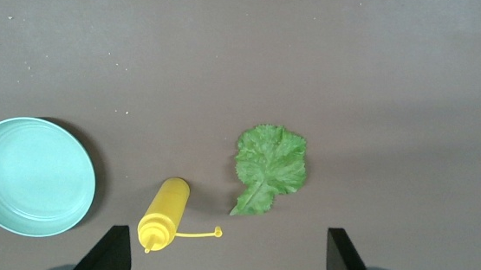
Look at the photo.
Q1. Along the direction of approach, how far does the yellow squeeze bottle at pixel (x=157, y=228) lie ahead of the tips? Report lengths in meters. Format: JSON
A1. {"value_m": 0.233}

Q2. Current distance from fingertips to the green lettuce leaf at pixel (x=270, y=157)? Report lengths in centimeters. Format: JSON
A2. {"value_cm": 37.4}

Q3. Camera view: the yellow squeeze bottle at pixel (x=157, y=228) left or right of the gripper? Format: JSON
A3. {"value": "left"}

